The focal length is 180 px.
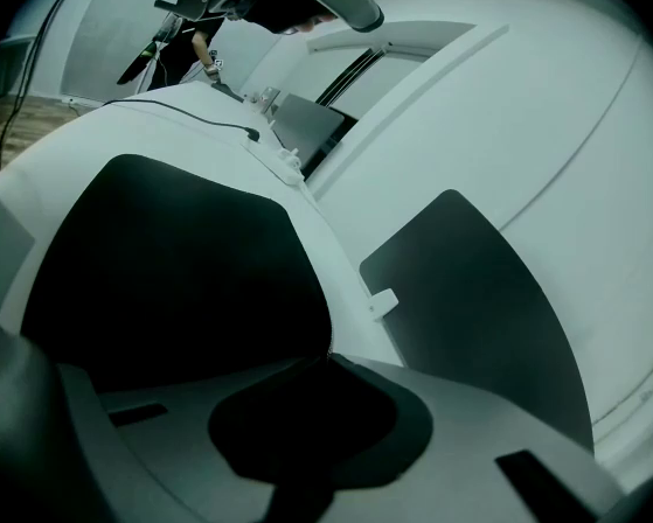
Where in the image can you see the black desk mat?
(172,263)

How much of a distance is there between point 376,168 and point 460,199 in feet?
1.255

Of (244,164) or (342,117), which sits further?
(342,117)

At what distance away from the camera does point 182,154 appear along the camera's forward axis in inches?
8.71

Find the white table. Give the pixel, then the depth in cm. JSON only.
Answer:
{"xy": [341, 258], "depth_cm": 39.4}

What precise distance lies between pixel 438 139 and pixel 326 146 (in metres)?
0.423

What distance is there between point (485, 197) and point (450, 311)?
35.7 centimetres

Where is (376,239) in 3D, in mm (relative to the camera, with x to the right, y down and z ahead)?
(156, -68, 538)

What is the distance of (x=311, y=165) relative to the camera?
2.292 feet

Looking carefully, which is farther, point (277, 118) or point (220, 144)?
point (277, 118)

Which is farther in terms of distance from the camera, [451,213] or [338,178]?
[338,178]

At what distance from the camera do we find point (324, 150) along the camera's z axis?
664mm

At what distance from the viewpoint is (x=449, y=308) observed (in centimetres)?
24.9

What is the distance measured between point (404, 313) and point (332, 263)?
6.46 inches

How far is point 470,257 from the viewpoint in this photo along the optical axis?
0.241 m

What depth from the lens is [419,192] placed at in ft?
1.559

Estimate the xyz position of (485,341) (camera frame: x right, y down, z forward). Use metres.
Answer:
(0.242, 0.121, 0.201)

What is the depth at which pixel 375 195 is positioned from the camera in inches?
22.12

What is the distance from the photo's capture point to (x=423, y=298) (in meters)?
0.280
